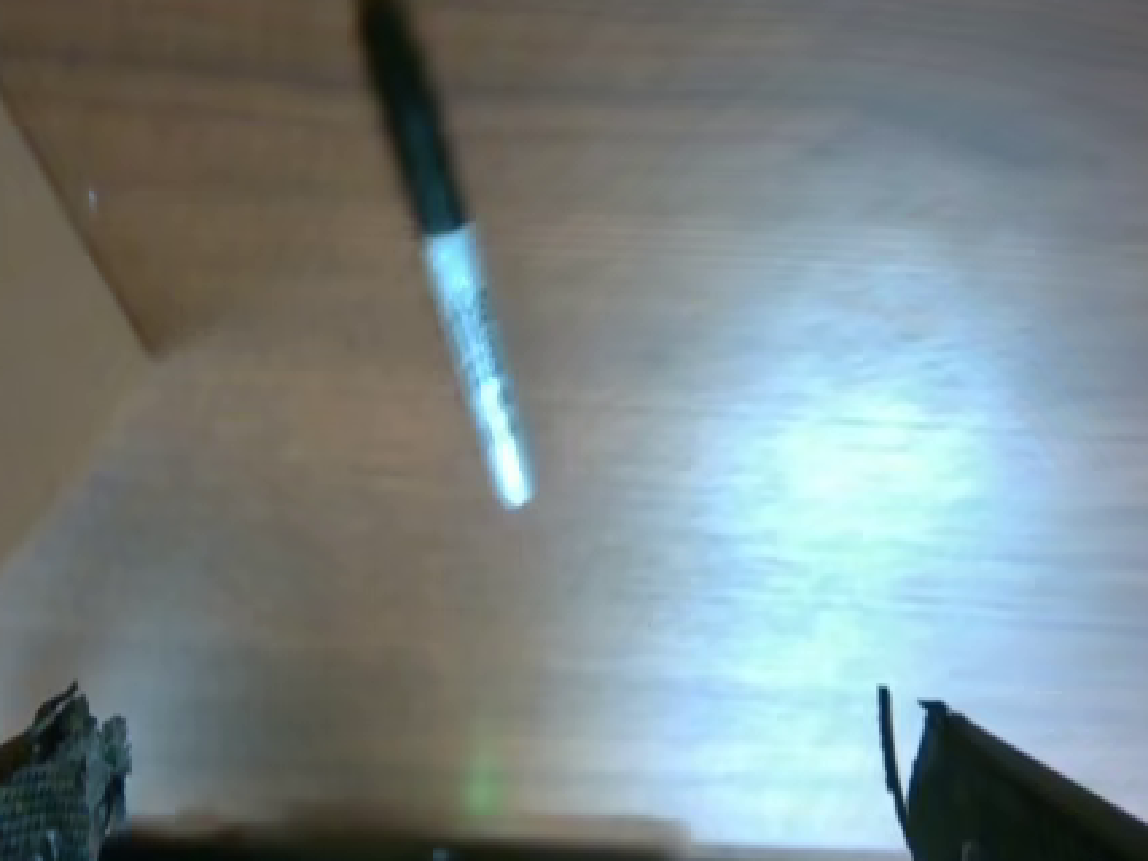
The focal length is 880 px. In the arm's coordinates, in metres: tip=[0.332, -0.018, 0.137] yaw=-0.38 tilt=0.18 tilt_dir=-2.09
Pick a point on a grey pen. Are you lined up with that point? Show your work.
Grey pen: at (385, 33)
Going straight down, the gripper lands at: (530, 236)
Offset right in the picture ≈ -0.032 m
Offset up in the picture ≈ 0.046 m
Picture right, in the arm's axes = (cos(yaw), sin(yaw)) = (cos(-0.38), sin(-0.38)) = (0.929, -0.371)
Picture up, in the arm's axes = (-sin(yaw), cos(yaw)) = (0.371, 0.929)
Move = offset right × picture right + offset up × picture up = -0.032 × (0.929, -0.371) + 0.046 × (0.371, 0.929) = (-0.013, 0.055) m
Goal = tip + move = (0.332, -0.018) + (-0.013, 0.055) = (0.319, 0.037) m
Distance to move = √((-0.013)² + 0.055²) = 0.057 m
Lined up (within 0.02 m)? 0.057 ≥ 0.02, so no
